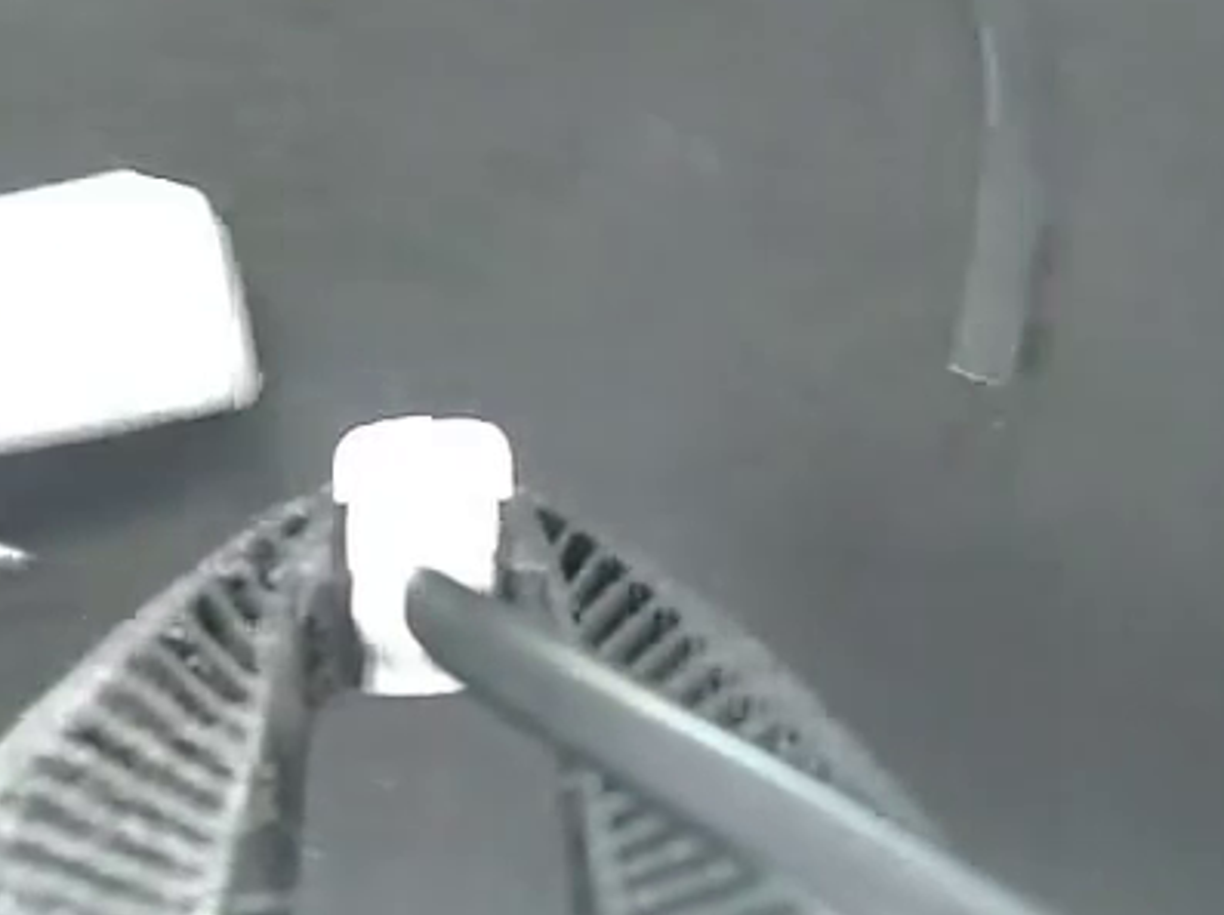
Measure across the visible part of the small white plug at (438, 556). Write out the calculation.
Actual size: about 1.4 cm
Endpoints: (346, 556), (497, 556)
Apparent size = 497 - 346 = 151 px
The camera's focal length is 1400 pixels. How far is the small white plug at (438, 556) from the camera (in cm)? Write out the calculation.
Depth = focal length * actual size / apparent size = 1400 * 1.4 / 151 = 13.0 cm
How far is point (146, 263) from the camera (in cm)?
19.1
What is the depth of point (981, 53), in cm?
22.2
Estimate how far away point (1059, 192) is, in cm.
21.6
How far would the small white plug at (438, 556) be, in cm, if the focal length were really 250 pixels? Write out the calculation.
Depth = focal length * actual size / apparent size = 250 * 1.4 / 151 = 2.3 cm
